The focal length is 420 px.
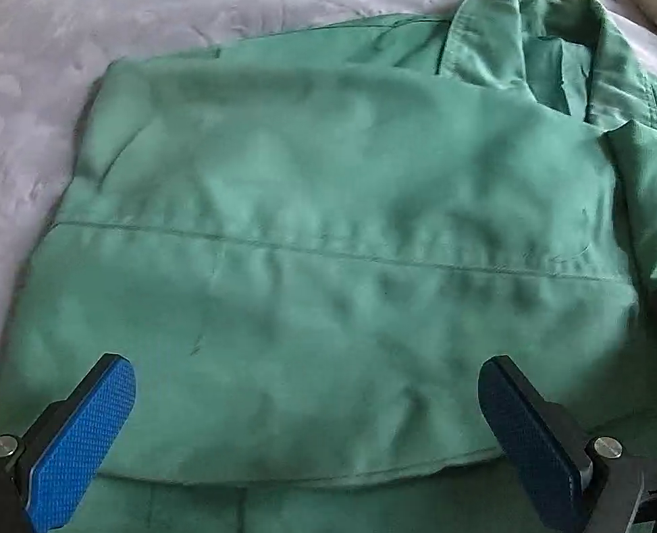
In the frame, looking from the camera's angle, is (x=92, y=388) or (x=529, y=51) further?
(x=529, y=51)

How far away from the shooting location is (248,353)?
14.2 centimetres

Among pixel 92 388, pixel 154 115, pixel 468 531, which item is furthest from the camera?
pixel 154 115

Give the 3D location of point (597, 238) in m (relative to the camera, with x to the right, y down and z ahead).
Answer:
(0.127, -0.011, 0.166)

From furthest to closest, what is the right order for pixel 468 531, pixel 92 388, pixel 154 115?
1. pixel 154 115
2. pixel 468 531
3. pixel 92 388

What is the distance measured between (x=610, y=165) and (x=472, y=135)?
3.37 inches

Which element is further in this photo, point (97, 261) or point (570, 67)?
point (570, 67)

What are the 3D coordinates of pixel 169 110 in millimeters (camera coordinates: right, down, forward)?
(-77, -75, 181)

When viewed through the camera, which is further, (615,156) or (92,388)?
(615,156)

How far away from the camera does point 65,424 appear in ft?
0.233

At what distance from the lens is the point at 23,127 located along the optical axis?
0.180m

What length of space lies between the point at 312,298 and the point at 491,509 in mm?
112

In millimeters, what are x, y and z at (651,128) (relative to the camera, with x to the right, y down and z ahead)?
(199, -79, 187)

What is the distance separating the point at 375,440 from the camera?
0.138 metres

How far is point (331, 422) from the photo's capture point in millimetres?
138

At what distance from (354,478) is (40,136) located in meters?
0.228

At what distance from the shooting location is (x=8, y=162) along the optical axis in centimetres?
17.2

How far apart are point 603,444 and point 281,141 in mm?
164

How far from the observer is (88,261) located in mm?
148

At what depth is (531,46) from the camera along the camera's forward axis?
21.5cm

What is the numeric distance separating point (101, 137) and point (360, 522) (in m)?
0.202

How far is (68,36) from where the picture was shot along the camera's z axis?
0.660ft

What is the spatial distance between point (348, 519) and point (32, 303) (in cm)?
14.9
